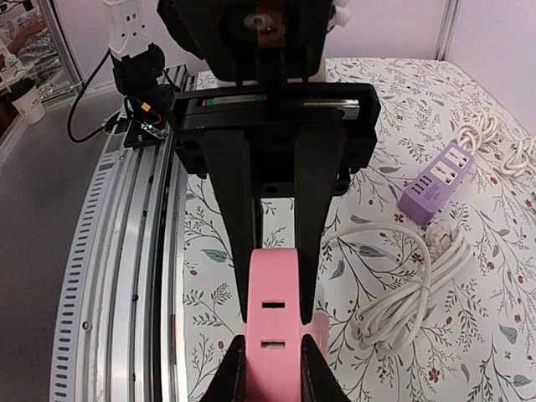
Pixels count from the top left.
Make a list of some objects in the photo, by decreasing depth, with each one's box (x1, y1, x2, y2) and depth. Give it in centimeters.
- white coiled cable: [457, 111, 536, 178], 39.3 cm
- purple power strip: [399, 142, 475, 226], 32.0 cm
- white coiled cable: [323, 221, 473, 356], 22.7 cm

